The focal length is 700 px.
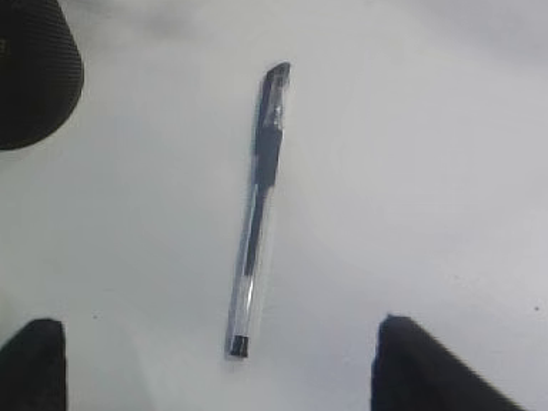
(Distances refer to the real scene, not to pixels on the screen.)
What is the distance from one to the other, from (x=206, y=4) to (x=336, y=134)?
10.5 cm

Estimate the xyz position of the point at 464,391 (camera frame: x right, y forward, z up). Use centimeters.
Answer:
(2.4, 9.5, -2.4)

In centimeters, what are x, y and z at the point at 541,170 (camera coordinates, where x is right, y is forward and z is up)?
(13.0, 36.1, 1.8)

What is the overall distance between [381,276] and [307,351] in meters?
0.050

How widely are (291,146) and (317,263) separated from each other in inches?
2.44

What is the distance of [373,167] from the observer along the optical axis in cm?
35.7

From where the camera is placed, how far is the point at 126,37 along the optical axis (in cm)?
37.6

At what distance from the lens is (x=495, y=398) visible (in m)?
0.094

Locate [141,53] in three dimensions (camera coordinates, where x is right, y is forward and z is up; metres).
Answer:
(-0.071, 0.373, 0.082)

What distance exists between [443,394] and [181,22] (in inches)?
12.63

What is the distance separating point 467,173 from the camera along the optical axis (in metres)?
0.358

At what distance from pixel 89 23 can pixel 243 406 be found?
0.715 feet

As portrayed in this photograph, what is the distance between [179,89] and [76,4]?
0.261 feet

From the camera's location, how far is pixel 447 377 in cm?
9.8

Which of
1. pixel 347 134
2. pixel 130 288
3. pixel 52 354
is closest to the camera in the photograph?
pixel 52 354

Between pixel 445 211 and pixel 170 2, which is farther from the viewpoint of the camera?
pixel 170 2

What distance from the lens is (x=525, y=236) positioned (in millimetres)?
349

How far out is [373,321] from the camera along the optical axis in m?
0.331

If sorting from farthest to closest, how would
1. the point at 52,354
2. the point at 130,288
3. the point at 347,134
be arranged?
the point at 347,134
the point at 130,288
the point at 52,354

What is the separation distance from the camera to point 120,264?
0.333m

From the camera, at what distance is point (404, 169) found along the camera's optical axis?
1.173 feet

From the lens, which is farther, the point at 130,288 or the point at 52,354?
the point at 130,288

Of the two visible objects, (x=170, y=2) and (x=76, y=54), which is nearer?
(x=76, y=54)
